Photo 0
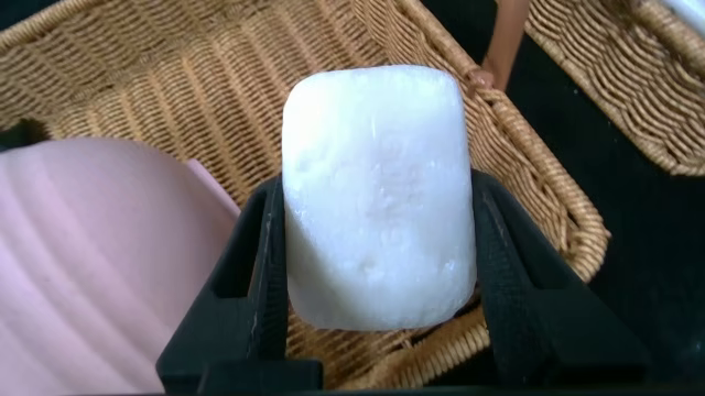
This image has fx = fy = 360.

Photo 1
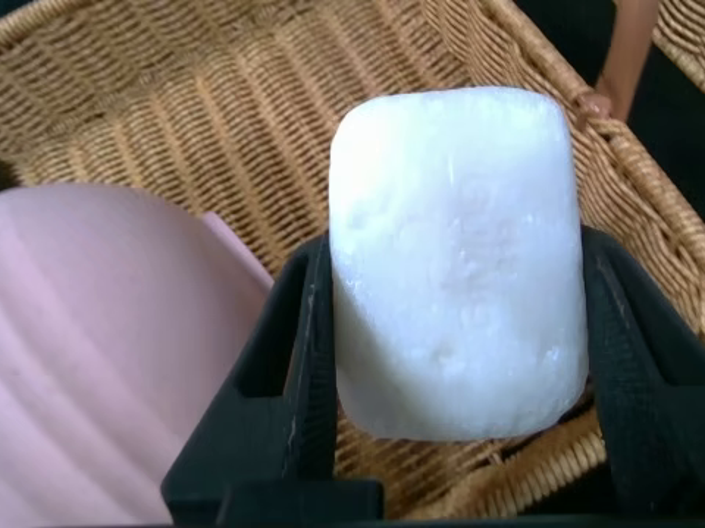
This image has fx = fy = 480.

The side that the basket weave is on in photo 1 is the left.
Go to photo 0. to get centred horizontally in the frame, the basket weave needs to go right.
